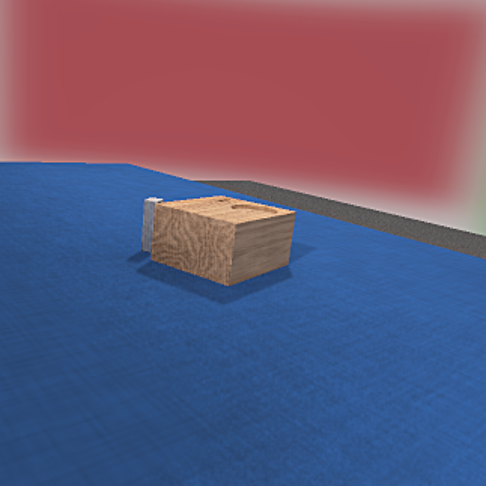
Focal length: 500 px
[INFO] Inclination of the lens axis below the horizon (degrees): 14 degrees
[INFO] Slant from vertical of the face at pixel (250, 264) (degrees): 0 degrees
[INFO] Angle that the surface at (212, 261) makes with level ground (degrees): 90 degrees
